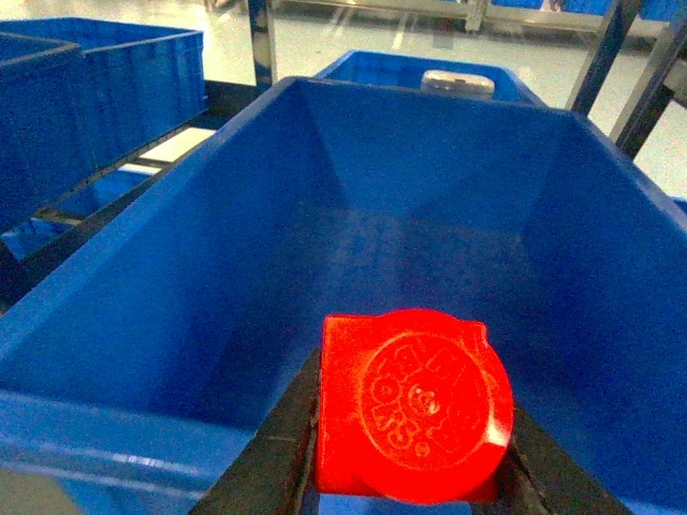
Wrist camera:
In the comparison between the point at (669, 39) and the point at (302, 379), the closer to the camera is the point at (302, 379).
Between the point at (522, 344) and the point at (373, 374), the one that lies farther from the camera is the point at (522, 344).
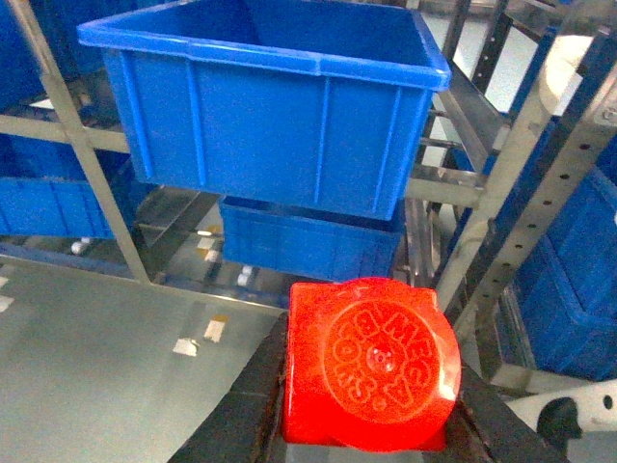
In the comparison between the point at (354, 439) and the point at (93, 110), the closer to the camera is the point at (354, 439).
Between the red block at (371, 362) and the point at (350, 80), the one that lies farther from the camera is the point at (350, 80).
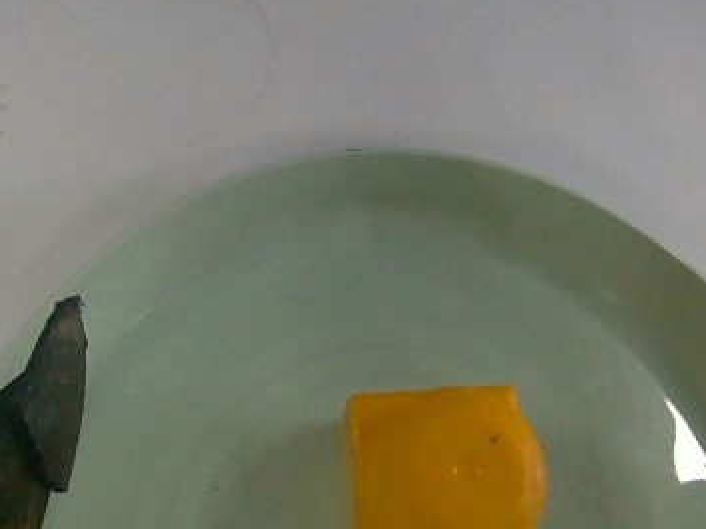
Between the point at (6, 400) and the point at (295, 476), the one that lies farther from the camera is the point at (295, 476).
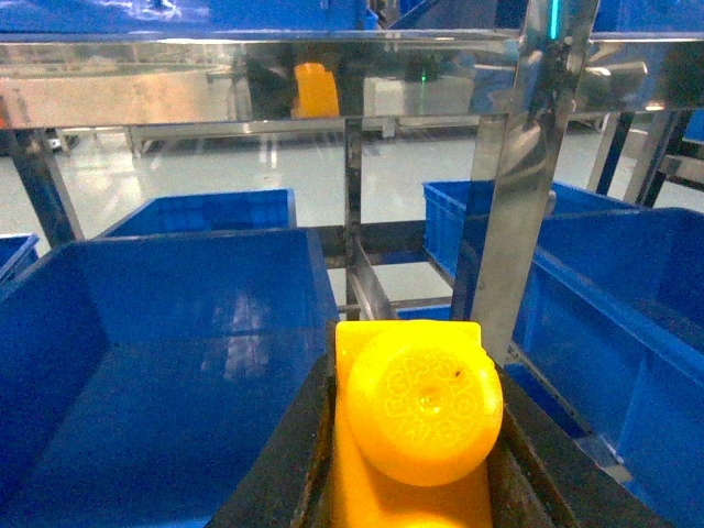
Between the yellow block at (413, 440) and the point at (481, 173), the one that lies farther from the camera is the point at (481, 173).
